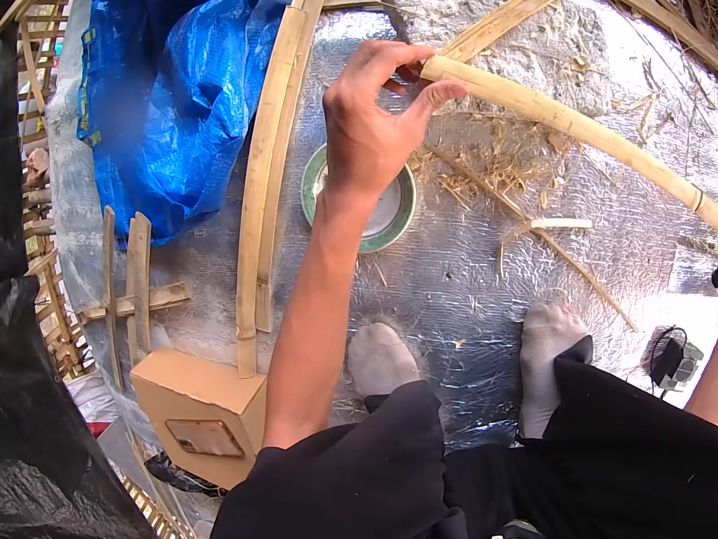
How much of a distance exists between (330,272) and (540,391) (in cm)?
30.4

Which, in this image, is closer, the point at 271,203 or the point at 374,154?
the point at 374,154

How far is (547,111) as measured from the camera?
0.233 metres

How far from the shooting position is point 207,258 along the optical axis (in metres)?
0.481

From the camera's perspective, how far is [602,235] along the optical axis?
1.092 feet

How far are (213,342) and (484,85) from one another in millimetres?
530

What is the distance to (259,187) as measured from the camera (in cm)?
40.1

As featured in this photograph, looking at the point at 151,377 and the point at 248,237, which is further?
the point at 151,377

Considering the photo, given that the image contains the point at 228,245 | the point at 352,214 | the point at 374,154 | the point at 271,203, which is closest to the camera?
the point at 374,154

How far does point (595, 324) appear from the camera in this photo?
369 mm

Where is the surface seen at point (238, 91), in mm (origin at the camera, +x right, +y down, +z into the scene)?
(-121, -168, 282)

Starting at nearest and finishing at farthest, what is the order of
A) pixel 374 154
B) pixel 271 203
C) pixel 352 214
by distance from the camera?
pixel 374 154 → pixel 352 214 → pixel 271 203

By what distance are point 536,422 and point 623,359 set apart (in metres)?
0.169

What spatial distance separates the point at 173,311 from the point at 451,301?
1.520ft

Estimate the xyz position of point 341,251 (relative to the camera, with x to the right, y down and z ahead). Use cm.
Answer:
(-1.5, -1.5, 28.8)

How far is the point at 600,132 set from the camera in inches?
8.90

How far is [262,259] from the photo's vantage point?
17.57 inches

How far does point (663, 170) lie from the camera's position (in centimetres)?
22.1

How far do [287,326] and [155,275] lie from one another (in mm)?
349

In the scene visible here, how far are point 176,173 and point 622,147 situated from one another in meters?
0.441

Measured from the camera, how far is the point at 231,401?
1.496 ft

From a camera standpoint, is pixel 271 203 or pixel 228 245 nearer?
pixel 271 203

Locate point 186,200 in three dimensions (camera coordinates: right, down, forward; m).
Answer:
(-0.182, -0.071, 0.319)
